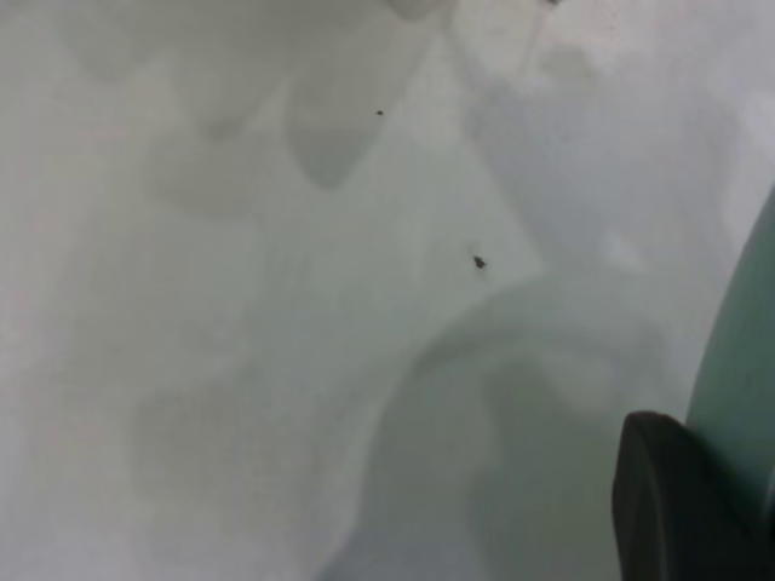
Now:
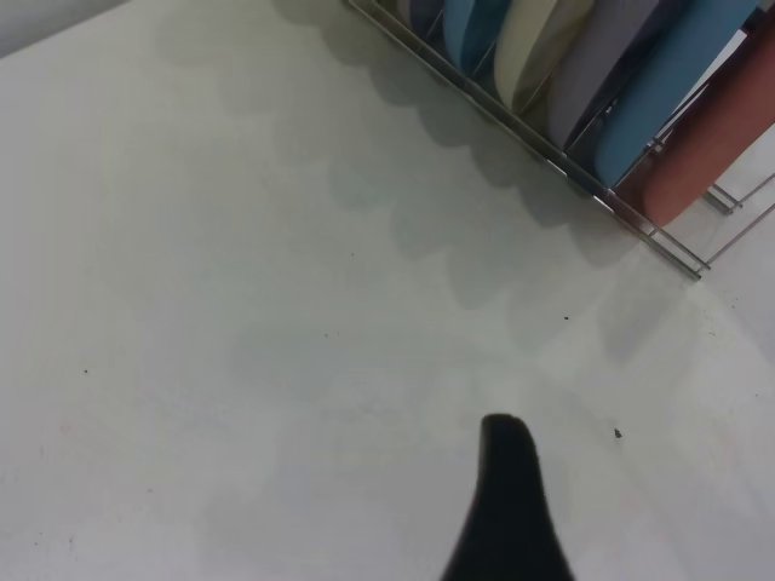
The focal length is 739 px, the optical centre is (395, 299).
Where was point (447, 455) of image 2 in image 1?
[230, 382]
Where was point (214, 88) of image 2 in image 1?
out of view
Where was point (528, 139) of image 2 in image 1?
out of view
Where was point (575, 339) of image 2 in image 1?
[400, 142]
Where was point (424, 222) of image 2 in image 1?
[124, 19]
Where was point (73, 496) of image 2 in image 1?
out of view
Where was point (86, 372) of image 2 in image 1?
out of view
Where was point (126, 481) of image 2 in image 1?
out of view
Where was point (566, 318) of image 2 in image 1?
[381, 115]
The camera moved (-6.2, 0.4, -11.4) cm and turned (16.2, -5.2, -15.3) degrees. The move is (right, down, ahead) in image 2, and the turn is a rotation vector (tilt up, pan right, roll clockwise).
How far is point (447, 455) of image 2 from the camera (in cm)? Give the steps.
In image 1: (230, 382)
Lens distortion: small
With the camera's turn undone = (230, 382) rotated by (-16.2, 5.2, 15.3) degrees = (245, 559)
Shift in x = 245 - 447 = -202 px
Pixels from centre = 245 - 395 = -150 px
Depth = (focal length * move right - pixels from centre * move ahead) / shift = (739 * (-6.2) - (-150) * (-11.4)) / (-202) = (-4581.8 - 1710) / (-202) = -6291.8 / (-202) = 31.1 cm
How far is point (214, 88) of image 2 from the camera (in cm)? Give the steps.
In image 1: out of view, so can't triangulate
Depth ≈ 37.3 cm
